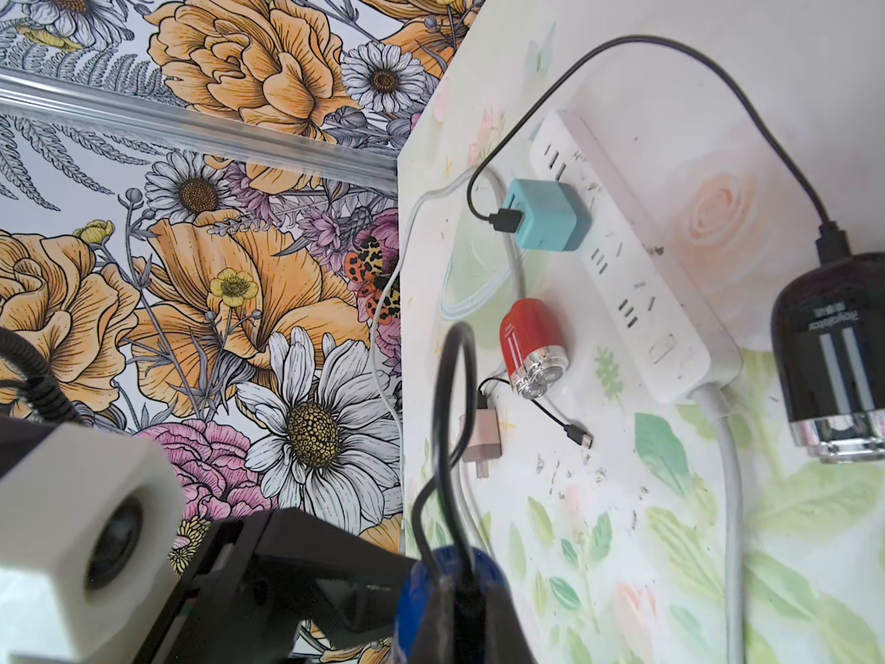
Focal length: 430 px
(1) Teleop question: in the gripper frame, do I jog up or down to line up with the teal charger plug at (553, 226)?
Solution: up
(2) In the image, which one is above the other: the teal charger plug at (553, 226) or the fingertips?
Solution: the teal charger plug at (553, 226)
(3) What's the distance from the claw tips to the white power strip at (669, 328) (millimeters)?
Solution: 181 mm
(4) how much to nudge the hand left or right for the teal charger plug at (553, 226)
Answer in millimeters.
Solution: right by 52 mm
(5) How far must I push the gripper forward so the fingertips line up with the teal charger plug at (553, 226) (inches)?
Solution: 8.5 in
